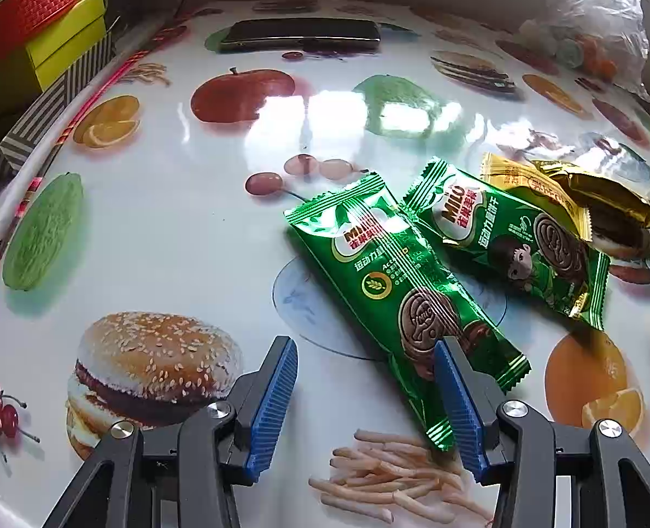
Between the long green Milo packet at pixel <397, 286> and the dark phone at pixel <302, 34>, what's closest to the camera?

Closer: the long green Milo packet

Is the small gold wrapper at pixel <515, 177> more distant from the camera than 10 inches?

no

Can you measure the table at pixel <173, 232> to the long green Milo packet at pixel <397, 286>? Round it.

My estimate is 5 inches.

